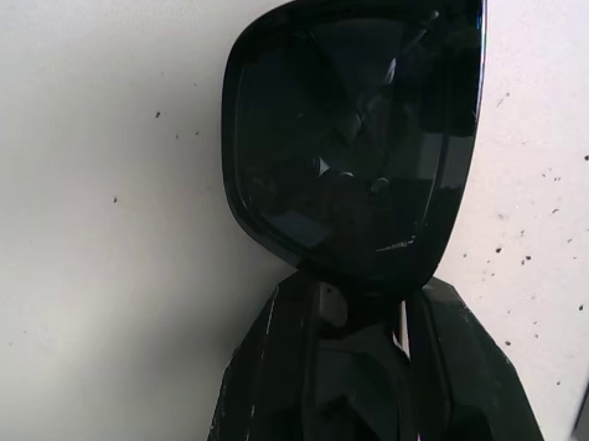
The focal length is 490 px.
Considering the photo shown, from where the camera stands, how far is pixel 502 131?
0.399 ft

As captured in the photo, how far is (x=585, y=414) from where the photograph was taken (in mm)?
170

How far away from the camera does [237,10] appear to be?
100 mm

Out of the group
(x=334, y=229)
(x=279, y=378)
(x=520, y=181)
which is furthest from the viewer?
(x=520, y=181)

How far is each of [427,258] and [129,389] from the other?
8.4 centimetres

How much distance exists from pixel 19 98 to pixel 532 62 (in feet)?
0.371

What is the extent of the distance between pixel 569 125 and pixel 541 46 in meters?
0.023

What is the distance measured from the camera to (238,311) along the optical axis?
126 millimetres

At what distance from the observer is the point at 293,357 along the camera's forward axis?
0.293ft

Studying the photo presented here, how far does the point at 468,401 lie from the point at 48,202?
0.092m

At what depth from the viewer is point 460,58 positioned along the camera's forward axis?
9.1 cm

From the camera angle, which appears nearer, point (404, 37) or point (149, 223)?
point (404, 37)

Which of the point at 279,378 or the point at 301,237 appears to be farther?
the point at 301,237

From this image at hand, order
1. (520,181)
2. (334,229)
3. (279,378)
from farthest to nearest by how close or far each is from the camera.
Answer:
(520,181)
(334,229)
(279,378)

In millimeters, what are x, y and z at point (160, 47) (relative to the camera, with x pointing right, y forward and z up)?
(-26, 99, 34)

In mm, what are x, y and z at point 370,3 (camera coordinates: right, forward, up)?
(14, 90, 40)

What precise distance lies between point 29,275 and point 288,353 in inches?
2.50

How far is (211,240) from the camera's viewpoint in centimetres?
11.7

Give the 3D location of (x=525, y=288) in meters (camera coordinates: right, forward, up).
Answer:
(0.069, 0.142, -0.020)

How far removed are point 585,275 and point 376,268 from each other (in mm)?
82

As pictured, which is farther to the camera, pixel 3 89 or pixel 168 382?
pixel 168 382

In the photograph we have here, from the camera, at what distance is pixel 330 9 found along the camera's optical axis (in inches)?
3.63

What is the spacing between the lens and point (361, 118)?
0.316ft
